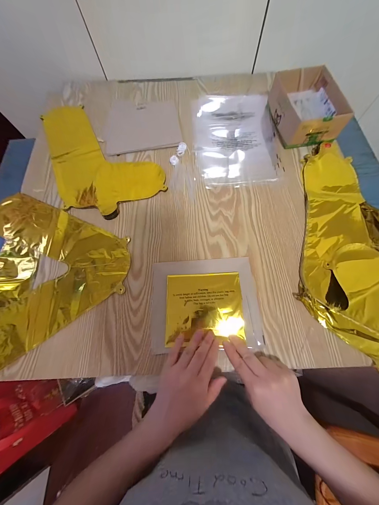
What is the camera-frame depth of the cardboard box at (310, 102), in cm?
44.6
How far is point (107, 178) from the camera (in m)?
0.458
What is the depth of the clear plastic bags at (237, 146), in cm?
47.3
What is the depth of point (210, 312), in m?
0.329
